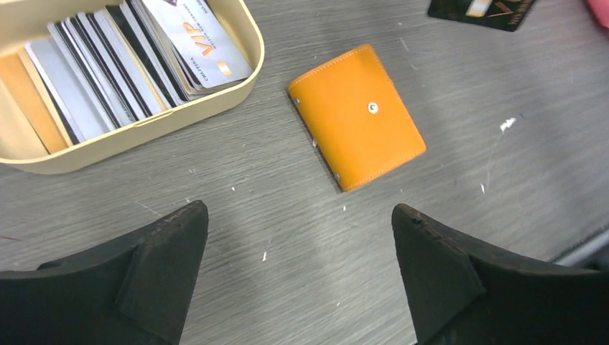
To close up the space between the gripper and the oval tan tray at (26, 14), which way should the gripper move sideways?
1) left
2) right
1

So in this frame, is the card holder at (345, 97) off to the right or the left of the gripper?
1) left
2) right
2

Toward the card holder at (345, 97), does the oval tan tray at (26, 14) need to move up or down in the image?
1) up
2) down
2

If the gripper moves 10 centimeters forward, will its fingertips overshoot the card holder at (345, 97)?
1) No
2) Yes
1

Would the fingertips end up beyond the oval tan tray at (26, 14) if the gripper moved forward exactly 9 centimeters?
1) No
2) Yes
1

